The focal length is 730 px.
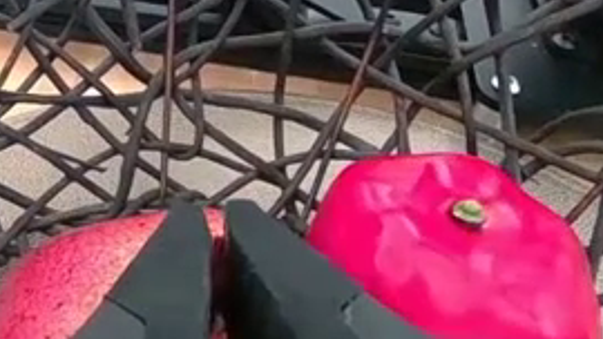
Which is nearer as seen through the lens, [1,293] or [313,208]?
[1,293]

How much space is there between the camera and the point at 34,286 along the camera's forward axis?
0.116m

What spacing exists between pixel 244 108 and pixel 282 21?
44 millimetres

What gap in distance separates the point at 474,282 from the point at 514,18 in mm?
171

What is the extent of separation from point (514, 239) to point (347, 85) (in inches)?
5.50

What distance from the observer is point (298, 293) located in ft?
0.252

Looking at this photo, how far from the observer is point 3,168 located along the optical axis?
0.747ft

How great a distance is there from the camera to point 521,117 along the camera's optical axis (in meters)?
0.288

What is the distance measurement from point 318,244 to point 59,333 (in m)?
0.075

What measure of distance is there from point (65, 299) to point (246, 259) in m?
0.041

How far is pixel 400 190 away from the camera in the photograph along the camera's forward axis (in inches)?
6.71

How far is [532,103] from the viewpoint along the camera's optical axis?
286mm

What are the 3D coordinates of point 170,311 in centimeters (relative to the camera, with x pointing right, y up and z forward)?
(-1.3, -1.4, 6.9)

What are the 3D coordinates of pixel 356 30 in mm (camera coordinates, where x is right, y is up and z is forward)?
(19, 52, 270)

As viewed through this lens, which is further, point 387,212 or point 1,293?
point 387,212

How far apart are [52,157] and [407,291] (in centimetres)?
12.9

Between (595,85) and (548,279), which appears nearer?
(548,279)

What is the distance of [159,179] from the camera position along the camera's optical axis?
0.777 feet

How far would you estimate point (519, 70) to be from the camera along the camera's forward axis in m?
0.287

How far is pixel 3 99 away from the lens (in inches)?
9.26

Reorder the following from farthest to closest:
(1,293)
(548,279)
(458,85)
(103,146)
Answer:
(458,85) > (103,146) > (548,279) > (1,293)

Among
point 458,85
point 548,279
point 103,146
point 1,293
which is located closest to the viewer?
point 1,293

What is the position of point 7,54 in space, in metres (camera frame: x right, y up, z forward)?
(-0.116, 0.045, 0.265)
